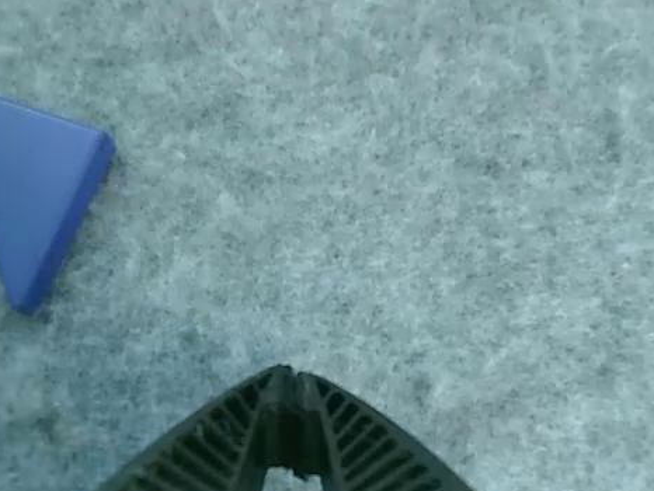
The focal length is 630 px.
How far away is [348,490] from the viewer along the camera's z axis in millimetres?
92

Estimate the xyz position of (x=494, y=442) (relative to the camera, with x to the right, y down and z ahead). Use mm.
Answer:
(37, 43, 138)

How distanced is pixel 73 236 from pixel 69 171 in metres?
0.01

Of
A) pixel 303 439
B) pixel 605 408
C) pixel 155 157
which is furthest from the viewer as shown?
pixel 155 157

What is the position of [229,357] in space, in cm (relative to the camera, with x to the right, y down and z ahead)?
(-2.2, 2.6, 14.5)

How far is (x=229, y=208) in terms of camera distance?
155 millimetres

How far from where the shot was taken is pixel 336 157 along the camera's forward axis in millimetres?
157

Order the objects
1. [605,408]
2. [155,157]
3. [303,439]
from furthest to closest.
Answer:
[155,157] > [605,408] > [303,439]

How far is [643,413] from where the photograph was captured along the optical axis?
138mm

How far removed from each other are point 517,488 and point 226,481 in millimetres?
72

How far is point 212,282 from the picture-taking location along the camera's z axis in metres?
0.15

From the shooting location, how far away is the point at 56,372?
14.6 cm

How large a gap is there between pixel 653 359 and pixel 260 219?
0.315 ft

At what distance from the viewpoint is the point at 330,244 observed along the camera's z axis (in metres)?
0.15

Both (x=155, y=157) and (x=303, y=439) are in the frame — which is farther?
(x=155, y=157)

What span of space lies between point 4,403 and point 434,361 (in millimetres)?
98

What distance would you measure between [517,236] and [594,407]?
4.2cm

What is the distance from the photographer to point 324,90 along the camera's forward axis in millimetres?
162

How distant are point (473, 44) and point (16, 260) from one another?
0.12 metres

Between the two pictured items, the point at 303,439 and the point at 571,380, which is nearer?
the point at 303,439

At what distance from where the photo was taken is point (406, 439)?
102 millimetres

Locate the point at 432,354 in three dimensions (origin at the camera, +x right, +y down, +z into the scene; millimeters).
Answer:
(24, 25, 143)
